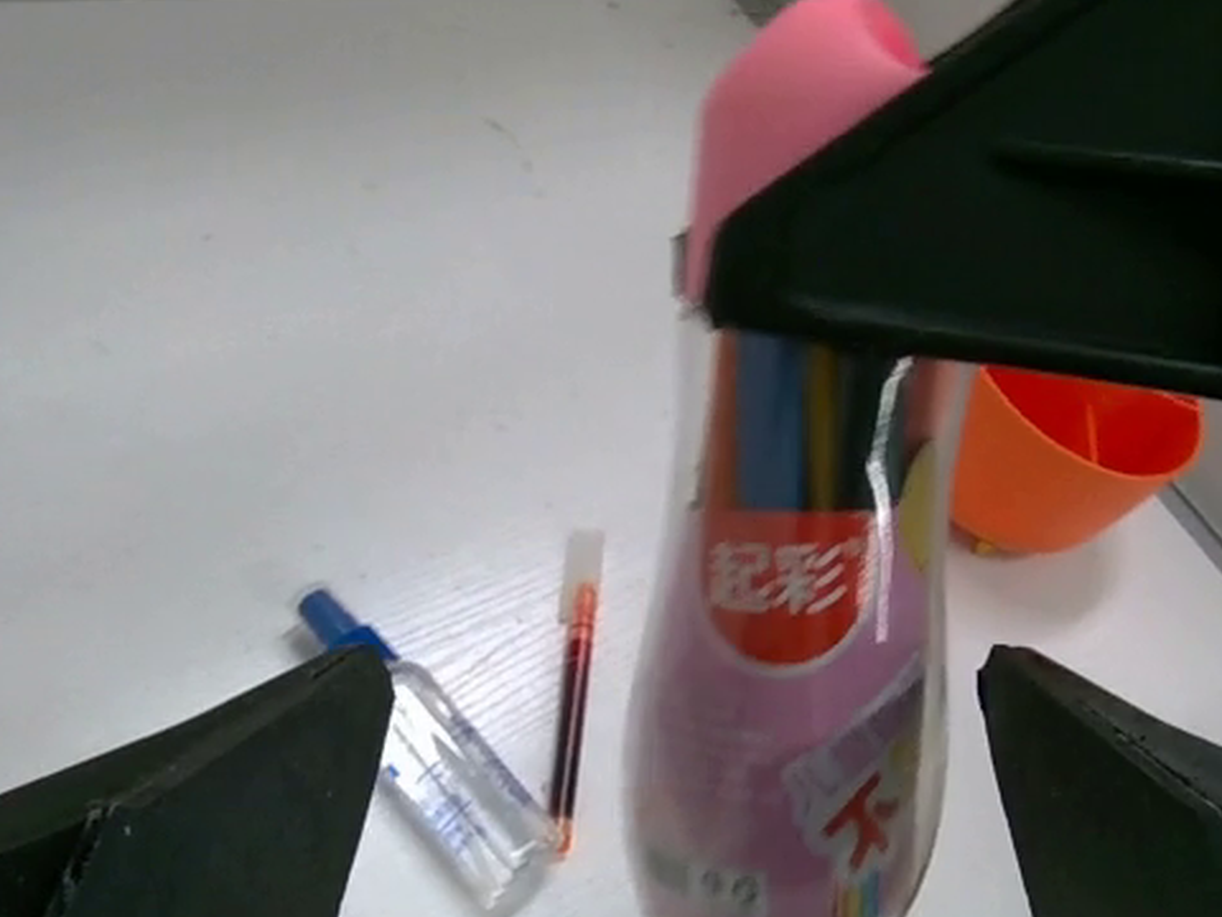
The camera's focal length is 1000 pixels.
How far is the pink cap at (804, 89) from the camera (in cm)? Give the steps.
True size ≈ 3.5 cm
Edges: (692, 204), (887, 6)
Apparent size = sqrt((887 - 692)^2 + (204 - 6)^2) = 278 px
Distance from the camera = focal length * true size / apparent size = 1000 * 3.5 / 278 = 12.6 cm
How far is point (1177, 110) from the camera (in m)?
0.113
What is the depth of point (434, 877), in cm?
34.6
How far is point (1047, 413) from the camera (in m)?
0.490
